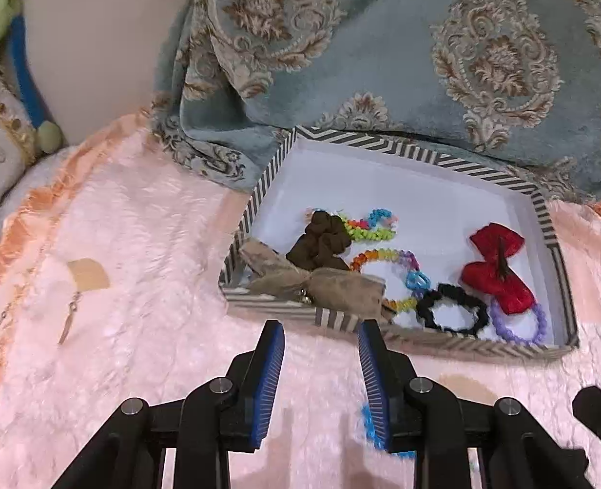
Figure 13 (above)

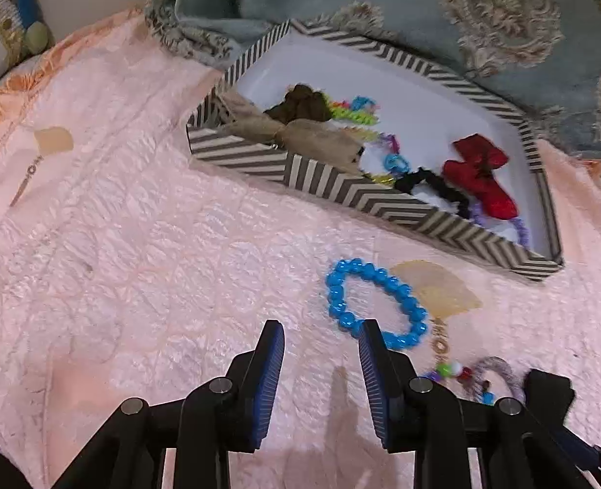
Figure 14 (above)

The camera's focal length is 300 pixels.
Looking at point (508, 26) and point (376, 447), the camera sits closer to point (376, 447).
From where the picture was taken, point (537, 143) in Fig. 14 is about 0.30 m away.
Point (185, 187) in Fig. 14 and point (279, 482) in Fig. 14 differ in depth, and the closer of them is point (279, 482) in Fig. 14.
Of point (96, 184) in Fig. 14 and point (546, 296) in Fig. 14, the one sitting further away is point (546, 296) in Fig. 14.
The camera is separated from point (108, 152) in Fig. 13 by 0.38 m.
